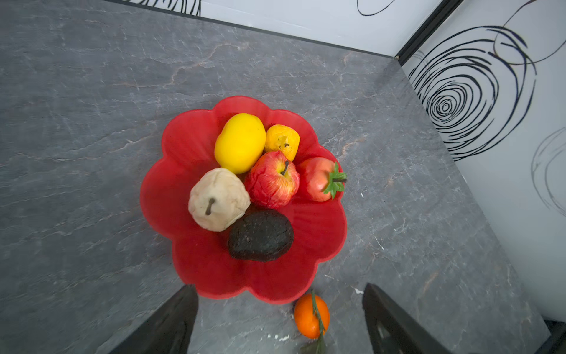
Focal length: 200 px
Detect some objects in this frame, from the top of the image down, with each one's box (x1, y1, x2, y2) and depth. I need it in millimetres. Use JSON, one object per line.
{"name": "red bowl", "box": [140, 96, 347, 304], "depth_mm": 212}
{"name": "small yellow fruit", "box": [214, 113, 266, 174], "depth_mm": 248}
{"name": "small yellow fruit", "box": [265, 124, 300, 161], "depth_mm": 271}
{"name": "red apple", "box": [244, 150, 300, 209], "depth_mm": 234}
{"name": "red apple", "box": [297, 157, 347, 201], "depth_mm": 263}
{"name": "beige pear", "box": [188, 168, 250, 232], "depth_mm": 197}
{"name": "black avocado", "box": [228, 210, 294, 262], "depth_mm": 221}
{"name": "orange fruit", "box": [294, 293, 330, 339], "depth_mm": 227}

